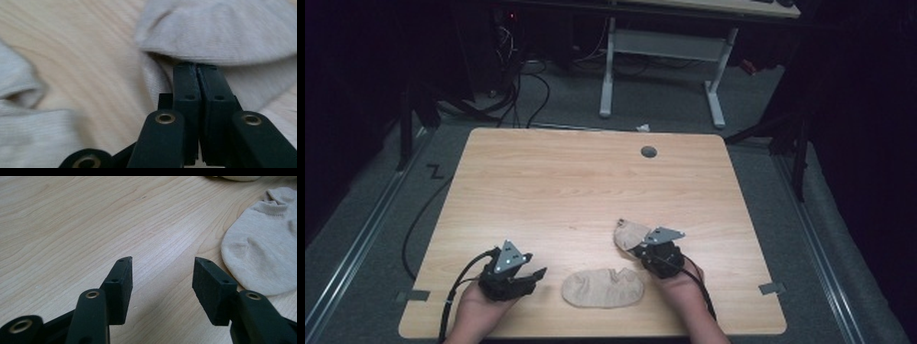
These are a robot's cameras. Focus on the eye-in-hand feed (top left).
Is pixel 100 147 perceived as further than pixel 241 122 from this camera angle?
Yes

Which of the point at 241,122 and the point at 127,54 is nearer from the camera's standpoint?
the point at 241,122

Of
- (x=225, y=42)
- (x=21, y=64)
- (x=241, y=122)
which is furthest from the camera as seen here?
(x=21, y=64)

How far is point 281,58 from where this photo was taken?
0.099 metres

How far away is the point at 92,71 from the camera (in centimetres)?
12.3

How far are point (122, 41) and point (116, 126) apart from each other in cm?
4.6

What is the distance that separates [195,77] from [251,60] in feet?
0.091

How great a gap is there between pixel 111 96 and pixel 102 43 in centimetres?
3.1

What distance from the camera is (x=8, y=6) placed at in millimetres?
145

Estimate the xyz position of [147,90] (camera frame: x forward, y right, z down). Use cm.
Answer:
(11.2, 0.0, 0.3)

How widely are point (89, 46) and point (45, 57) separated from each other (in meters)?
0.023

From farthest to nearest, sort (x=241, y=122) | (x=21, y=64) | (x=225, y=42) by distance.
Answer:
(x=21, y=64)
(x=225, y=42)
(x=241, y=122)

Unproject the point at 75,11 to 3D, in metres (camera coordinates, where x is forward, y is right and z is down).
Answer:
(0.140, -0.042, -0.042)

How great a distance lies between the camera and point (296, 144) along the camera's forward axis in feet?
0.329

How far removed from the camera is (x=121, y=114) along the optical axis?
11.3 cm

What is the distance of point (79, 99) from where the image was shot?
0.117 m

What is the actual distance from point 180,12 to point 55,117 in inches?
2.94

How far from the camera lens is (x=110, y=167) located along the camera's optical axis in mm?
60

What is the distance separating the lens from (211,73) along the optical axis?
0.091 meters

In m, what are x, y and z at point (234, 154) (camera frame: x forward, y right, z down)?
(0.070, 0.026, 0.021)

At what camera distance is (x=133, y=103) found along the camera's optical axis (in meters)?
0.114

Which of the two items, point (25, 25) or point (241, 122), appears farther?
point (25, 25)

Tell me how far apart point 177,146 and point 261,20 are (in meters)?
0.088
